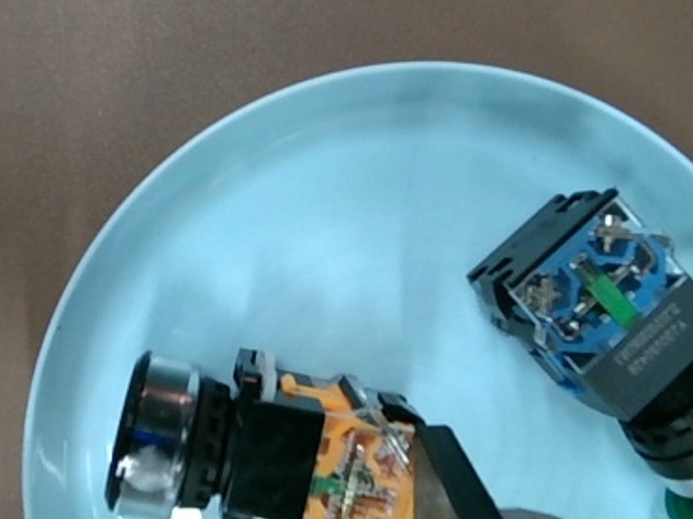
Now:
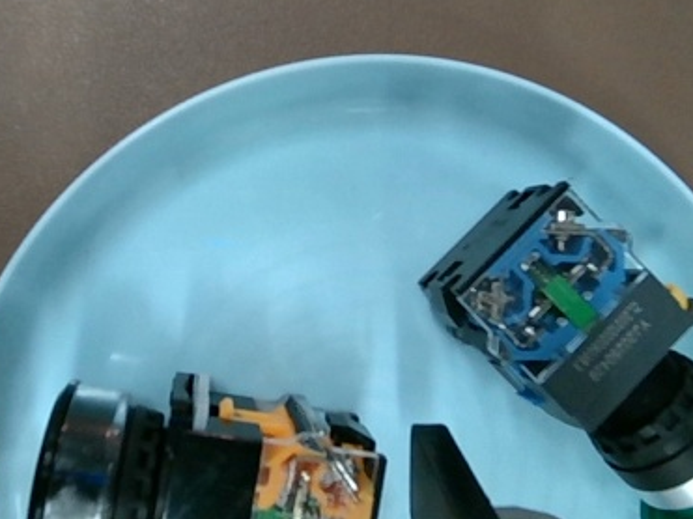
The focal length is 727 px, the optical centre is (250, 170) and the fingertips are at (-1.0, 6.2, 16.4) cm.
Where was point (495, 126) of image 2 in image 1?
[544, 132]
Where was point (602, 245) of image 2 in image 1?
[645, 249]
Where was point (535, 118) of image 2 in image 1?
[583, 127]
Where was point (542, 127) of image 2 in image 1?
[590, 136]
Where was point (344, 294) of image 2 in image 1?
[395, 283]
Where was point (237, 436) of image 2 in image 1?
[302, 408]
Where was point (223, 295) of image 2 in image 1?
[282, 280]
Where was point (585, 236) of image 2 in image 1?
[630, 240]
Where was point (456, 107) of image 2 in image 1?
[506, 113]
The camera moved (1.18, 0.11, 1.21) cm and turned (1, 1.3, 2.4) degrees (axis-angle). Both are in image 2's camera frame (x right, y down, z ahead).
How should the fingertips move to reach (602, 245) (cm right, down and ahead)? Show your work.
Same point in image 1: (645, 249)
Lens distortion: small
With the camera's turn undone = (645, 249) rotated by (-1, -1.3, -2.4) degrees = (628, 245)
Parallax in x = 628 - 602 = 26 px
Pixels from centre = 628 - 250 = 378 px
Depth = (focal length · move right - pixels from centre · move ahead) / parallax = (727 · 1.18 - 378 · 1.21) / 26 = (857.86 - 457.38) / 26 = 400.48 / 26 = 15.4 cm
Right of the camera = (x - centre x) · depth / focal length = (602 - 250) · 15.4 / 727 = 7.5 cm
Down from the camera = (y - centre y) · depth / focal length = (245 - 170) · 15.4 / 727 = 1.6 cm
Offset = (right, down, depth) - fingertips = (7.5, 1.6, 15.4) - (-1.0, 6.2, 16.4) = (8.5, -4.6, -1.0) cm
Between the fingers? no
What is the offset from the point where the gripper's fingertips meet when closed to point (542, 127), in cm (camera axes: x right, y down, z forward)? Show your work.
Same point in image 1: (590, 136)
Lens distortion: small, but the parallax is too slight for a reliable depth
Depth by eye ≈ 16.2 cm
Right of the camera = (x - centre x) · depth / focal length = (542 - 250) · 16.2 / 727 = 6.5 cm
Down from the camera = (y - centre y) · depth / focal length = (127 - 170) · 16.2 / 727 = -1.0 cm
Offset = (right, down, depth) - fingertips = (6.5, -1.0, 16.2) - (-1.0, 6.2, 16.4) = (7.5, -7.2, -0.2) cm
Between the fingers? no
